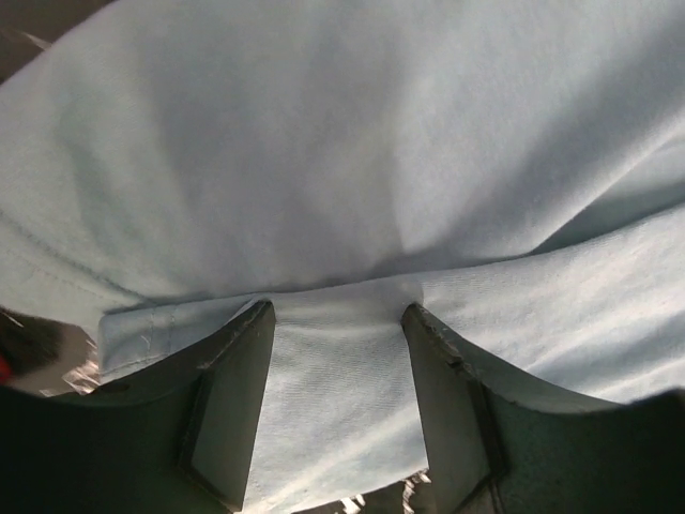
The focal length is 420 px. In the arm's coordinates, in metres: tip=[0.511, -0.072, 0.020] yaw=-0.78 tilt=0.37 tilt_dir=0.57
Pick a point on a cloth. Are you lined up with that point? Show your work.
Cloth: pixel (344, 161)
Going straight down, the gripper lands at: (338, 315)
Gap right in the image: about 0.000 m
Gap up in the image: about 0.055 m
Image right, in the arm's axes = (cos(yaw), sin(yaw)) = (cos(-0.78), sin(-0.78)) = (0.711, -0.703)
Image up, in the arm's axes = (-sin(yaw), cos(yaw)) = (0.703, 0.711)
Move = gap right * image right + gap up * image up = 0.000 * (0.711, -0.703) + 0.055 * (0.703, 0.711) = (0.039, 0.039) m
Target = tip + move = (0.511, -0.072) + (0.039, 0.039) = (0.550, -0.033) m
Distance to move = sqrt(0.039^2 + 0.039^2) = 0.055 m
Lined up (within 0.02 m)? 0.055 >= 0.02, so no
